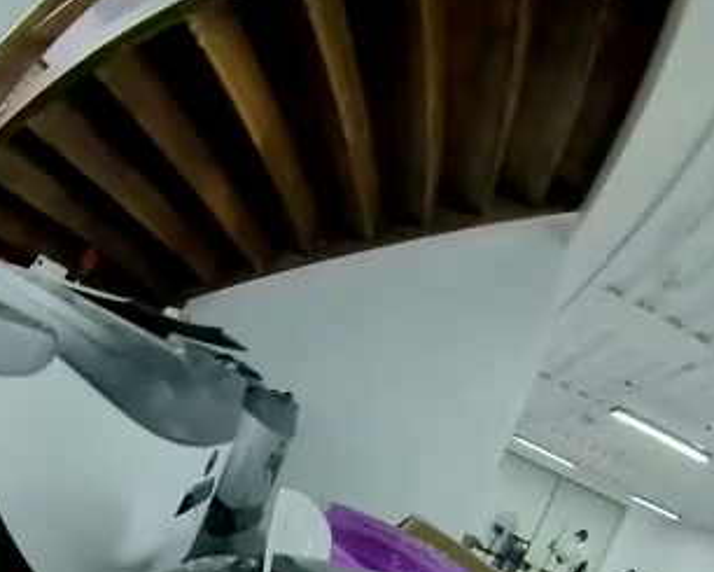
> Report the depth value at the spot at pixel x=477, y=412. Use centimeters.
149.2 cm
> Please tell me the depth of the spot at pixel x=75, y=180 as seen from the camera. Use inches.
43.5 in
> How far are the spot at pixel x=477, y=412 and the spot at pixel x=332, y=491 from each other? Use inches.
28.8 in
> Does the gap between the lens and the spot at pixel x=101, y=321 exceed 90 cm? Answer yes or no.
no
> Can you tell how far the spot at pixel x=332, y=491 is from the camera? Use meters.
1.383 m
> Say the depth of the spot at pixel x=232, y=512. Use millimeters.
890 mm
